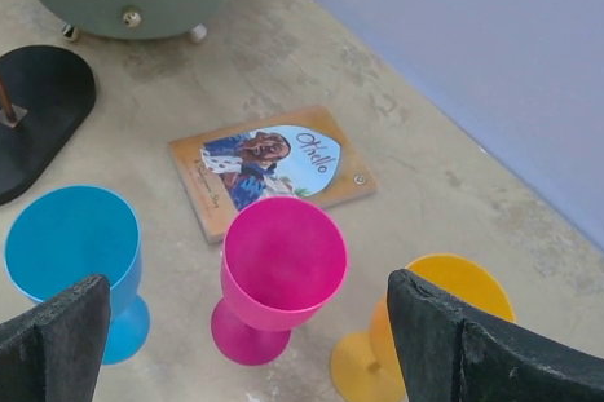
The real width of the pink plastic goblet near (283, 252) is roughly 7.7 cm.
Measured point to point, the pink plastic goblet near (283, 252) and the book near (298, 154) are 20.8 cm apart.
Comparing the book near (298, 154) and the pink plastic goblet near (283, 252), the smaller distance from the camera belongs to the pink plastic goblet.
